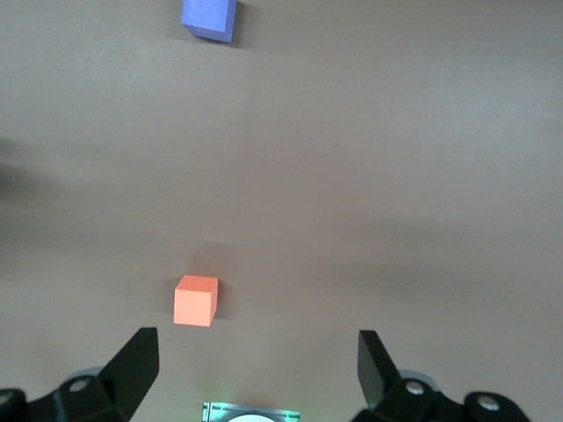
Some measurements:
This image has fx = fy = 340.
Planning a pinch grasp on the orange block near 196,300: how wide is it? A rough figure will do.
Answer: Roughly 7cm
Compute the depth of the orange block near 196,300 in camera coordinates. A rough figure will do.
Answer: Roughly 56cm
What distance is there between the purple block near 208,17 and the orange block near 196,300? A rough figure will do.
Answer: Roughly 42cm
